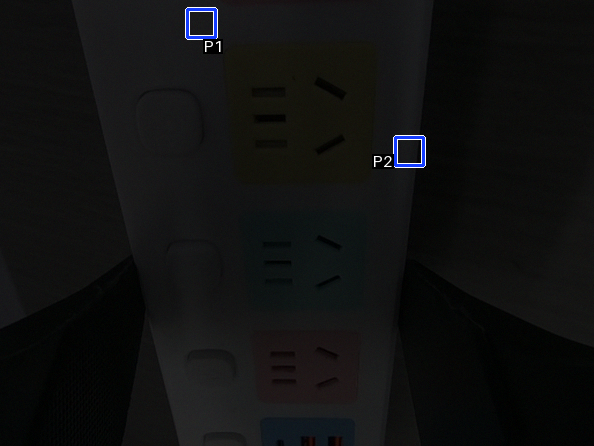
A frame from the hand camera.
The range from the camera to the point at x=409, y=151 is 0.111m.
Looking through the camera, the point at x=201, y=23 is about 0.097m away.
